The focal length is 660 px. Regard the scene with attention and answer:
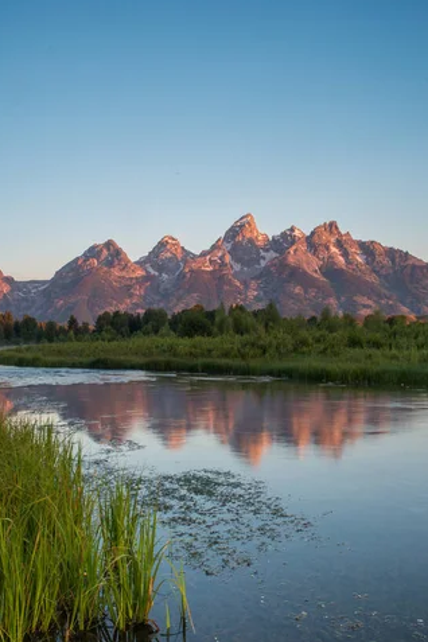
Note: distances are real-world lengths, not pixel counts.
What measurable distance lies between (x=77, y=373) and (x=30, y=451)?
3661 cm

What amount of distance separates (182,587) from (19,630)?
131 centimetres

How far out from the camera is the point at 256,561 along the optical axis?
269 inches

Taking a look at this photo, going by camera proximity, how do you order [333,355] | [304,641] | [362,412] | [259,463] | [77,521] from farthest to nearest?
[333,355] > [362,412] > [259,463] > [77,521] > [304,641]

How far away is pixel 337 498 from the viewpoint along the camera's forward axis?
9.72 metres

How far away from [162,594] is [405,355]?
28.3 m

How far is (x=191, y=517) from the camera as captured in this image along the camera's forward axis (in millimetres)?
8559

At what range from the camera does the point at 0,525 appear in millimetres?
4713

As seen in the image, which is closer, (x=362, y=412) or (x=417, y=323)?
(x=362, y=412)

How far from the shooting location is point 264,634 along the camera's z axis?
519 centimetres

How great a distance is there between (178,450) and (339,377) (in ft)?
59.5

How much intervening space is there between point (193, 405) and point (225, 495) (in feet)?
41.9

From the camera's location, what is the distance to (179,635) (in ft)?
17.3

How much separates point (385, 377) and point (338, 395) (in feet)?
16.8

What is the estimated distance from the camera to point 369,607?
18.7 ft

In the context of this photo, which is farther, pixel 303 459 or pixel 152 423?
pixel 152 423

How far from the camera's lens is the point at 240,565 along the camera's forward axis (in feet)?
22.1

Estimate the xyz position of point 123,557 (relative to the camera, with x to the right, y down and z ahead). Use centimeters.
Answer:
(-74, 194, 531)

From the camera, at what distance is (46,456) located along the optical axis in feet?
25.7

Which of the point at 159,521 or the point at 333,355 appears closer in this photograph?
the point at 159,521

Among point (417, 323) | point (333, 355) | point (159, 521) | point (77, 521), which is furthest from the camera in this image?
point (417, 323)

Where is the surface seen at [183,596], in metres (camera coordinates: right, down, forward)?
(-0.24, 2.22, 5.21)

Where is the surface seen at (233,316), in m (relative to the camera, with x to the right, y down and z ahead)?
(1.83, -0.34, 61.92)
